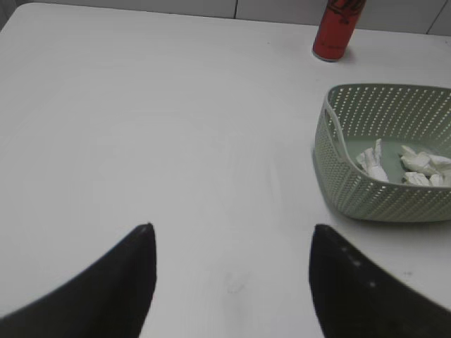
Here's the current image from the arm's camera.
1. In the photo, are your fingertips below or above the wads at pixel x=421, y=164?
In the photo, the fingertips are below the wads at pixel x=421, y=164.
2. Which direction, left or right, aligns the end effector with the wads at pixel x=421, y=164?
Confirmed: right.
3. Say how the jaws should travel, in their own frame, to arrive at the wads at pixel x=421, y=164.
Move the gripper 23.3cm right, 8.3cm down and 29.9cm forward.
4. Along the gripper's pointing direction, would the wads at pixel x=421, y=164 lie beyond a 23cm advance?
Yes
